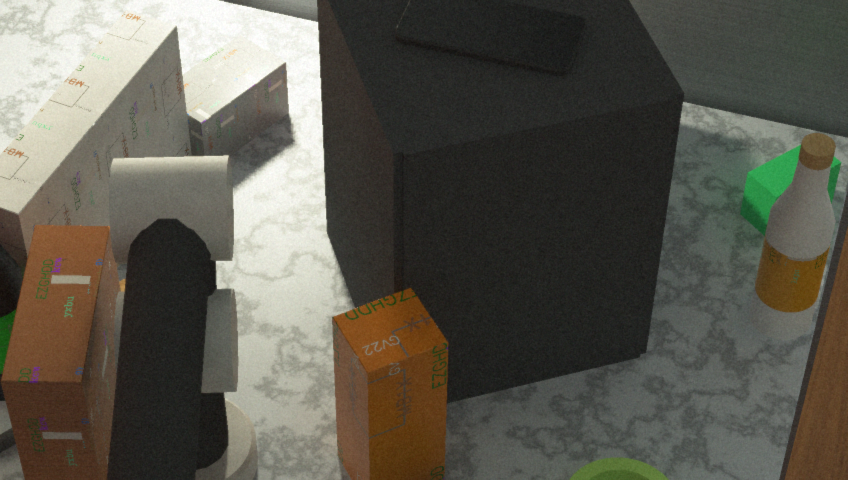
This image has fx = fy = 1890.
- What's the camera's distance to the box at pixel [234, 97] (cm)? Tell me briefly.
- About 193 cm from the camera.
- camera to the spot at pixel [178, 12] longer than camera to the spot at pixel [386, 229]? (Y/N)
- Y
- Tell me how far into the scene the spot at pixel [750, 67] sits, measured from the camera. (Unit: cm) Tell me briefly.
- Looks like 199 cm.
